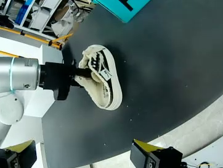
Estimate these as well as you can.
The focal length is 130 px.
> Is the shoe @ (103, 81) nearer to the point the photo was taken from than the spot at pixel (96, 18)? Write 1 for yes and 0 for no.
1
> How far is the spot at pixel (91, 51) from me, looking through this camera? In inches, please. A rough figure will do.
16 in, roughly.
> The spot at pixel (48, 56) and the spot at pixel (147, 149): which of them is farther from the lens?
It's the spot at pixel (48, 56).
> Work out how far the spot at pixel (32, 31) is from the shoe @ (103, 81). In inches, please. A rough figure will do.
I get 96 in.
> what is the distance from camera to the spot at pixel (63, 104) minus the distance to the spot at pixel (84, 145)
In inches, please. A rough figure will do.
by 7 in
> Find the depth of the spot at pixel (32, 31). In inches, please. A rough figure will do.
Roughly 80 in from the viewpoint.
